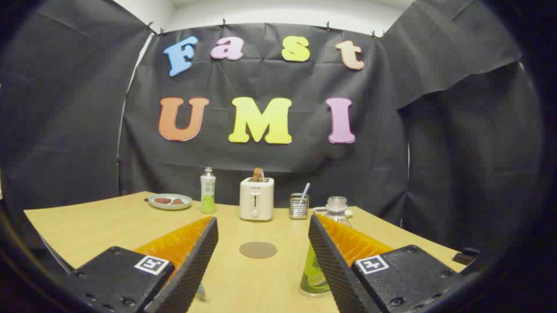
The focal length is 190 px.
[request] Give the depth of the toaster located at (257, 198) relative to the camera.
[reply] 65.9 centimetres
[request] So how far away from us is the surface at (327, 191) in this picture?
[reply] 99.0 centimetres
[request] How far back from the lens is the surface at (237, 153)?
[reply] 98.8 centimetres
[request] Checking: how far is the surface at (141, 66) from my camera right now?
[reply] 96.1 centimetres
